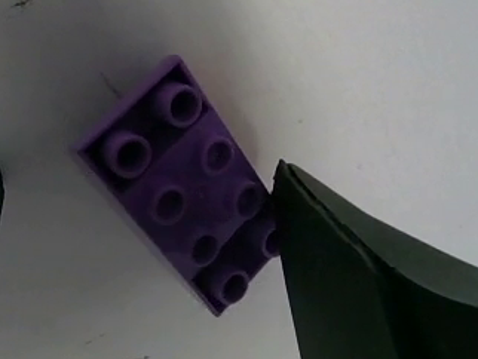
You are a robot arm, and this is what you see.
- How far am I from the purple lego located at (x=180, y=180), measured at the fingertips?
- Around 0.6 inches to the purple lego located at (x=180, y=180).
